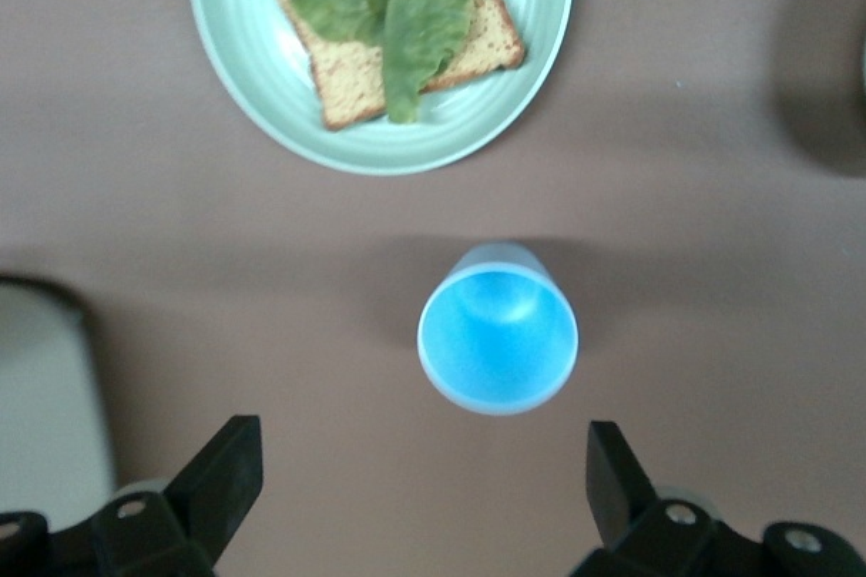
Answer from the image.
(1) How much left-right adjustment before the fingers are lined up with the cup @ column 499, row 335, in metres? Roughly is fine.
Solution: 0.03 metres to the right
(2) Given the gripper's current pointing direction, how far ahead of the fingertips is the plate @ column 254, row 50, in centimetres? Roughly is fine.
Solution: 15 centimetres
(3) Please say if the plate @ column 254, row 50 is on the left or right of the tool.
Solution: Left
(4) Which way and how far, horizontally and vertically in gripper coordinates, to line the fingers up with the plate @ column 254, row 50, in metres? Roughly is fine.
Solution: 0.10 metres to the left / 0.16 metres up
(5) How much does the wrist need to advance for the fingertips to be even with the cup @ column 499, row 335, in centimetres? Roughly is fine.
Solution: 18 centimetres
